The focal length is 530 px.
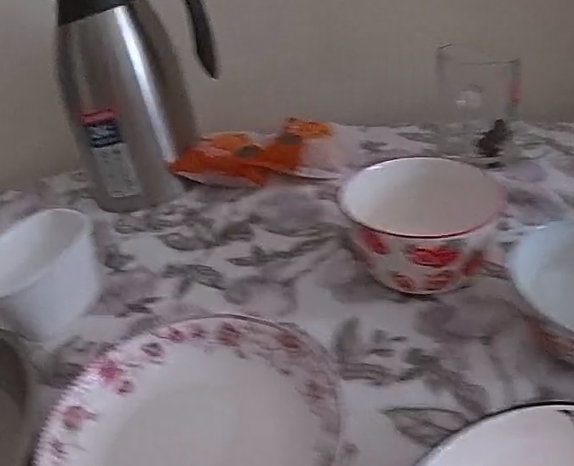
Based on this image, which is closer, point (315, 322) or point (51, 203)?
point (315, 322)

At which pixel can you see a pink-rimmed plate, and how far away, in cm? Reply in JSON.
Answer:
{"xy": [189, 449], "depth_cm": 27.2}

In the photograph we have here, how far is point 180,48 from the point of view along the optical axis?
0.609 m

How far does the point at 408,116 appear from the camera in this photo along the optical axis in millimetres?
637

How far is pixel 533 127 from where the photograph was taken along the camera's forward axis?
1.880ft

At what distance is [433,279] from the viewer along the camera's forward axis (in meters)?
0.332

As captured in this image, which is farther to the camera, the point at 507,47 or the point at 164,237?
the point at 507,47

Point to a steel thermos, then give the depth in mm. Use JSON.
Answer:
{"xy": [123, 82], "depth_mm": 471}

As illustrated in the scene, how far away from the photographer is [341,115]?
645 millimetres

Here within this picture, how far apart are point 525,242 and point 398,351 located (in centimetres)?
10.6

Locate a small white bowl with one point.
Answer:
(37,271)

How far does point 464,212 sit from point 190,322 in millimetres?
214

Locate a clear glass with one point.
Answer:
(475, 95)

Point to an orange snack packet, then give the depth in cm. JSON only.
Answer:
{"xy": [254, 151], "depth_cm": 51.8}

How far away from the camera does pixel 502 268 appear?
36.4 centimetres

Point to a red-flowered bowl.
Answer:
(420, 232)

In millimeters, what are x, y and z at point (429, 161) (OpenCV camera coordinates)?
(108, -59, 396)

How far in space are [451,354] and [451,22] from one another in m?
0.437

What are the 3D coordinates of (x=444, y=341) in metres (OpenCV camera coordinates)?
(0.099, 0.066, 0.314)

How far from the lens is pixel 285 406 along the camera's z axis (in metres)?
0.283

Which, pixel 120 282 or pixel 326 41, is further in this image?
pixel 326 41

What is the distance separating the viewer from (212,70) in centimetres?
48.9

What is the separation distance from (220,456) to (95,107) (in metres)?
0.357
